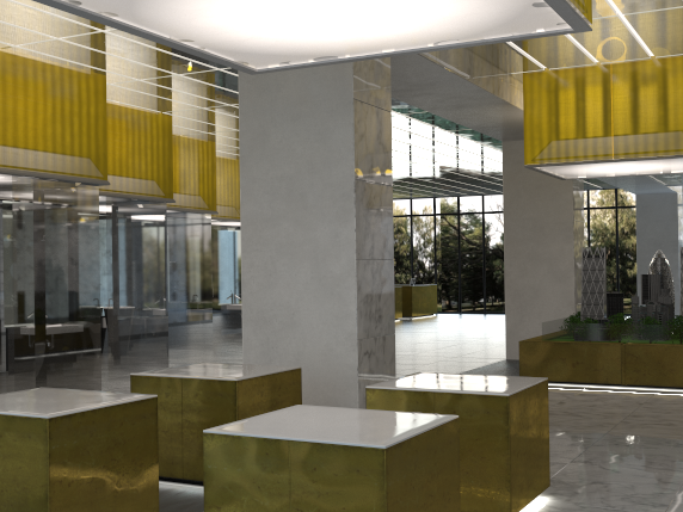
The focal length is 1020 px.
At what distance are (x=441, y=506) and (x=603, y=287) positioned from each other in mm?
15601

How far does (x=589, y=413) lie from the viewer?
16553 mm

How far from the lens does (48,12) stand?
13.9 metres

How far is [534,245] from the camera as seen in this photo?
26.0 m

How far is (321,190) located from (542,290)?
45.5ft

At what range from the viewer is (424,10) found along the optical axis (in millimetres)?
7823

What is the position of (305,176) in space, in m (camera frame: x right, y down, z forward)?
(-0.48, -1.03, 13.21)

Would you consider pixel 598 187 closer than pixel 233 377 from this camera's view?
No

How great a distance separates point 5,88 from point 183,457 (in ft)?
27.0

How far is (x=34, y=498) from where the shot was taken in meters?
7.38

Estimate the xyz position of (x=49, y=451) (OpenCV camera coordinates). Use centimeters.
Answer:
(-217, 147, 734)

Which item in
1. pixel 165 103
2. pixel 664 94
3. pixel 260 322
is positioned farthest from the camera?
pixel 165 103

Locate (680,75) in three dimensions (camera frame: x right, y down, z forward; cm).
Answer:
(575, -313, 1920)

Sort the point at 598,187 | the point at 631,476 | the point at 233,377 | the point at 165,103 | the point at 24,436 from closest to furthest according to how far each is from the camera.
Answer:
the point at 24,436 → the point at 233,377 → the point at 631,476 → the point at 165,103 → the point at 598,187

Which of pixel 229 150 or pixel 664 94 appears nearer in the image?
pixel 664 94

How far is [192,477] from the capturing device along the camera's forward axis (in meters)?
10.3

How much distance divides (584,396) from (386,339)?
20.1ft

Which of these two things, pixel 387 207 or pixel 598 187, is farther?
pixel 598 187

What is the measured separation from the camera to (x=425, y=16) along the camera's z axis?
8014 millimetres

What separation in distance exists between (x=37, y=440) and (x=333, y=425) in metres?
2.22

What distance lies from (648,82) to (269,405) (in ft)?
37.8

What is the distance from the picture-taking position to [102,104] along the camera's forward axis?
18340mm

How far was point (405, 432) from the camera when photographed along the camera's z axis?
271 inches
